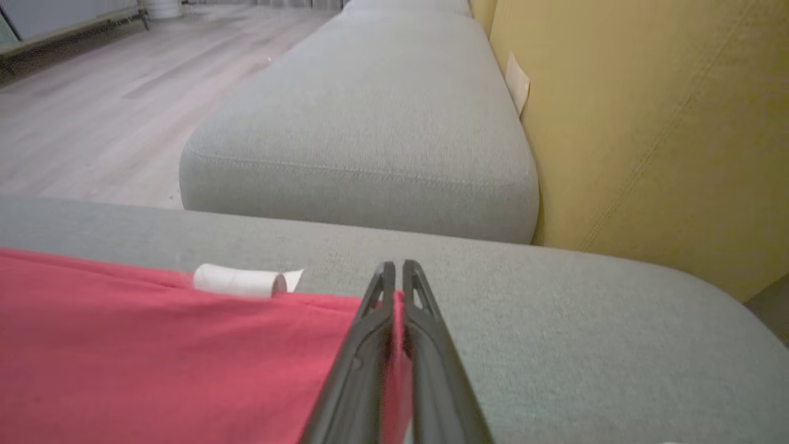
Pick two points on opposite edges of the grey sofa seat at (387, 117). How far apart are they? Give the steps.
True size ~ 49.7 cm
Edge pixels: (227, 102), (523, 131)
Apparent size = sqrt((523 - 227)**2 + (131 - 102)**2) = 297 px
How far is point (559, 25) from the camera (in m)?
0.494
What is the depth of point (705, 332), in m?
0.232
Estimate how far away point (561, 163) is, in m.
0.428
